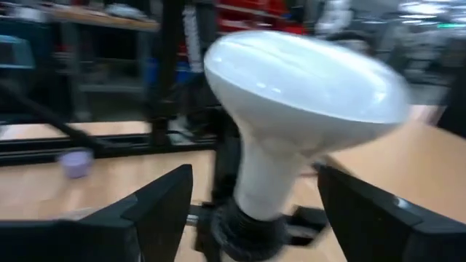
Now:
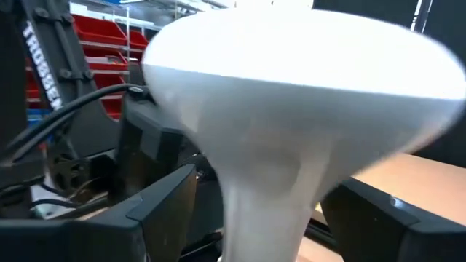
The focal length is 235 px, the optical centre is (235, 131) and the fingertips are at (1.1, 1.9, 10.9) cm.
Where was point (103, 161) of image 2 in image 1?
[214, 113]
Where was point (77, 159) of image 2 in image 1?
[201, 106]
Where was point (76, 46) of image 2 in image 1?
[213, 23]
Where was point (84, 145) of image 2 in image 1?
[207, 98]
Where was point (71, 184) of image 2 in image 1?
[195, 123]
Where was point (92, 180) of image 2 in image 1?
[207, 124]
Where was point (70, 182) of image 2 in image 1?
[194, 122]
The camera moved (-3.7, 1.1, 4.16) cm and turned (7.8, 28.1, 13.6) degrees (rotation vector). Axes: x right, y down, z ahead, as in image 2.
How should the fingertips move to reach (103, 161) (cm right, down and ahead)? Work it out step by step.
Same point in image 1: (214, 113)
Lens distortion: small, but the parallax is too slight for a reliable depth
Estimated depth ≈ 19.0 cm
Right of the camera = (x - centre x) · depth / focal length = (103 - 235) · 19.0 / 235 = -10.7 cm
Down from the camera = (y - centre y) · depth / focal length = (161 - 131) · 19.0 / 235 = 2.4 cm
Offset = (right, down, depth) - fingertips = (-10.7, 2.4, 19.0) - (1.1, 1.9, 10.9) = (-11.8, 0.5, 8.1) cm
Between the fingers? no
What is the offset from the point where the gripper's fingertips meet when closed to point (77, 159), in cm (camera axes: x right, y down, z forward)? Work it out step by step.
Same point in image 1: (201, 106)
Lens distortion: small, but the parallax is too slight for a reliable depth
Estimated depth ≈ 18.8 cm
Right of the camera ≈ -12.8 cm
Down from the camera ≈ 2.2 cm
Offset = (right, down, depth) - fingertips = (-12.8, 2.2, 18.8) - (1.1, 1.9, 10.9) = (-13.9, 0.3, 7.9) cm
Between the fingers? no
